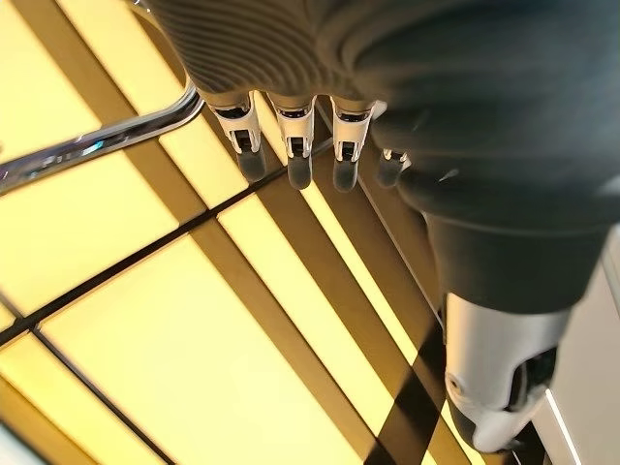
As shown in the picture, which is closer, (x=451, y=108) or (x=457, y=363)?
(x=451, y=108)

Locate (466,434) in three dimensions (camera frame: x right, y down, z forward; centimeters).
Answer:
(4.8, 5.9, 9.7)

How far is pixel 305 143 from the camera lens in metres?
0.174

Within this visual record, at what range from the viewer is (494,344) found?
0.075 meters

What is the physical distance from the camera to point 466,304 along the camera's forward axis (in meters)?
0.074

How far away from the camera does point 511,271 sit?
6.4 centimetres

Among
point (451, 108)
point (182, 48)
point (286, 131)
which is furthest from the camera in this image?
point (286, 131)

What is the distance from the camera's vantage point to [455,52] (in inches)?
1.81

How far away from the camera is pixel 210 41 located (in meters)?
0.069

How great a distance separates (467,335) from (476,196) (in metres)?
0.040

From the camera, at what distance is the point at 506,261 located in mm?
63

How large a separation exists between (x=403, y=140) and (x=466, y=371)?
66 mm

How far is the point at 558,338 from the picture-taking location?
0.071 m

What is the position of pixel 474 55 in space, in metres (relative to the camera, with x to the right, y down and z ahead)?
(0.023, -0.029, 0.045)

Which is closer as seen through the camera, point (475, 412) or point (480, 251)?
point (480, 251)

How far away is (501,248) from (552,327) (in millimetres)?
25

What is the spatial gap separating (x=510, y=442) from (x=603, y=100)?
4.30 inches

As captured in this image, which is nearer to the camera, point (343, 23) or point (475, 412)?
point (343, 23)

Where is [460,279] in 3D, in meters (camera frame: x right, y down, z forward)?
(0.034, 0.007, 0.071)

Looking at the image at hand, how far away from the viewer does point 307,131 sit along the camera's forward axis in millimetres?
165

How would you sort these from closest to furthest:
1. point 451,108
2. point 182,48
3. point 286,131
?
point 451,108, point 182,48, point 286,131

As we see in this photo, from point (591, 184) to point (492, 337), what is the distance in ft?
0.133
